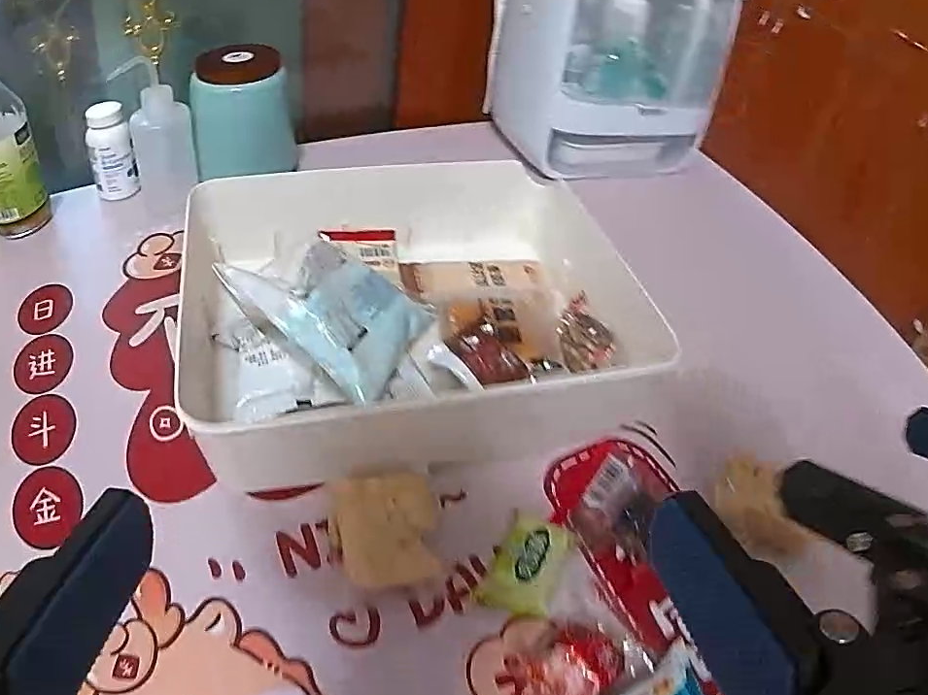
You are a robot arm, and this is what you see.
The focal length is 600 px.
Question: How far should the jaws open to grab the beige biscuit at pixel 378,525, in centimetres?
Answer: 6.1

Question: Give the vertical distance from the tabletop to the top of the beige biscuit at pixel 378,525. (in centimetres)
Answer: 3.2

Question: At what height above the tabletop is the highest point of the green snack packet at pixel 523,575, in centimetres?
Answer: 1.9

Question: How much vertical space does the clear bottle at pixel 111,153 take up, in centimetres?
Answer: 10.1

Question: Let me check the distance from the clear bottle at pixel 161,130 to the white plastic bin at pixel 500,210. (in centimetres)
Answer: 33.1

